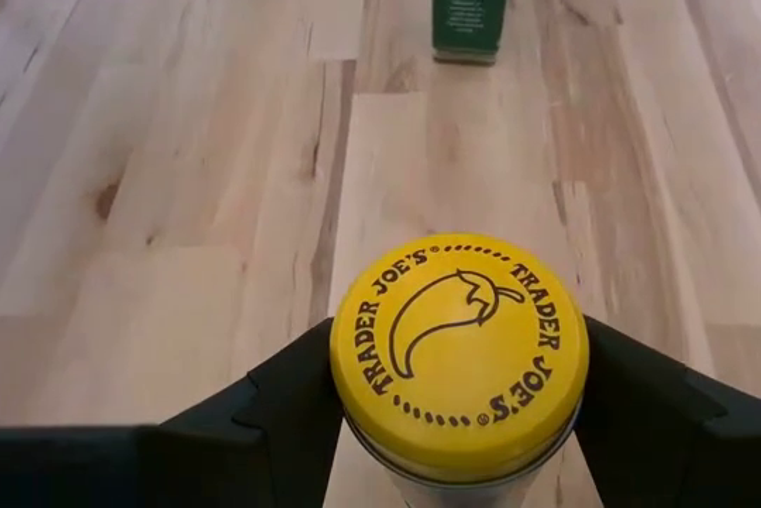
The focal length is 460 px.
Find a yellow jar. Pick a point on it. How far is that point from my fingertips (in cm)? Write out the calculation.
Where the fingertips would meet: at (450, 338), depth: about 11.0 cm
Yellow jar: at (458, 353), depth: about 8.0 cm
Forward = object depth - fingertip depth = 8.0 - 11.0 = -3.0 cm
Right of the fingertips: about -0.1 cm
Down from the fingertips: about -0.3 cm
Total distance = sqrt(forward^2 + right^2 + down^2) = sqrt((-3.0)^2 + (-0.1)^2 + (-0.3)^2) = 3.0 cm
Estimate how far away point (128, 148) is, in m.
0.275
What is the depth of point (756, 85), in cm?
27.6
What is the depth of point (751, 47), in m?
0.291
